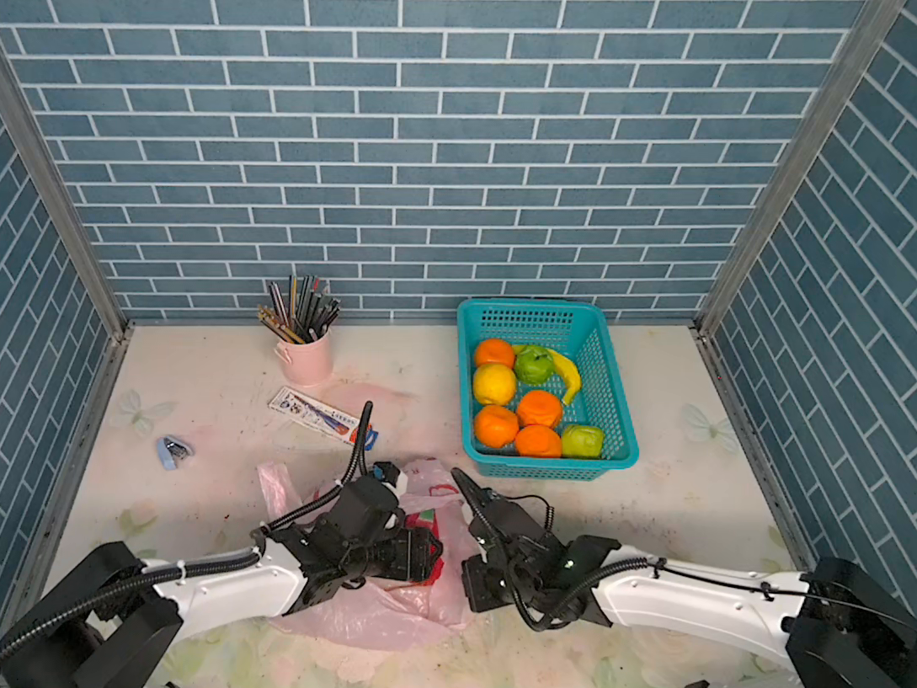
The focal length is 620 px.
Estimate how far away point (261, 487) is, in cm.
79.3
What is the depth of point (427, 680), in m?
0.817
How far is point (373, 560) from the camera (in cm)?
75.0
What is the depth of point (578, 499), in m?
0.990
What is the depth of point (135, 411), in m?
1.098
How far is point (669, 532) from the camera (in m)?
0.956
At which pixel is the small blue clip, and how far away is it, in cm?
(170, 449), 102.5 cm
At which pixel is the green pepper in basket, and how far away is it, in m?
(535, 362), 1.097 m
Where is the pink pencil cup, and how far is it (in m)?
(305, 365), 1.081 m
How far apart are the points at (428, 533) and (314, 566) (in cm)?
20.0
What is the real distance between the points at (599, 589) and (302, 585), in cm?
28.9
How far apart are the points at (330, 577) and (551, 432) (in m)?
0.485
